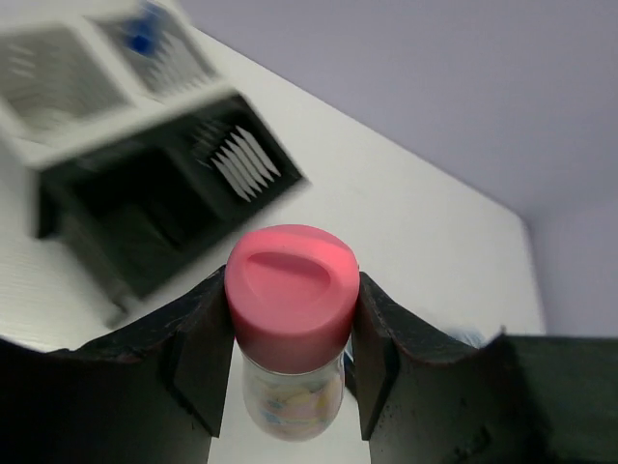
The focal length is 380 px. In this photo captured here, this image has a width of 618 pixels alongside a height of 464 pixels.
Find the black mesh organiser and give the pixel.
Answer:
(145, 213)

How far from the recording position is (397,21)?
1.621 ft

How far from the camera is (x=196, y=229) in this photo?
1.094ft

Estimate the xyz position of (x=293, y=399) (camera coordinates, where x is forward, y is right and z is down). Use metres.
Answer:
(0.148, -0.006, 0.064)

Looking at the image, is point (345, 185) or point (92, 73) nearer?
point (92, 73)

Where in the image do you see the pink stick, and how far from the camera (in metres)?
(290,280), 0.118 metres

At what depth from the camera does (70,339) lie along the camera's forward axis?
0.322 m

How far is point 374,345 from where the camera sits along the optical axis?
9.2cm

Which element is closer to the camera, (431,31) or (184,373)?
(184,373)

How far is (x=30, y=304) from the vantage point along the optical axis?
314 mm

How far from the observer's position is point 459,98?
23.72 inches

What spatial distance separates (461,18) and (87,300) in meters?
0.541

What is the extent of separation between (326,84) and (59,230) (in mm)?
431

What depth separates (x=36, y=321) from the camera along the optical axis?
1.025 feet

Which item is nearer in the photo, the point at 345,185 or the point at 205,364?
the point at 205,364

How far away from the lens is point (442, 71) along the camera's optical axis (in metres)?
0.558

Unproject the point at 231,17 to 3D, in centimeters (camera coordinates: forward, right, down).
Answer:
(50.4, -10.4, -29.1)

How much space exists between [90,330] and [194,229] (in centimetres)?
12.8

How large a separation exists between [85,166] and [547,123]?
2.266ft
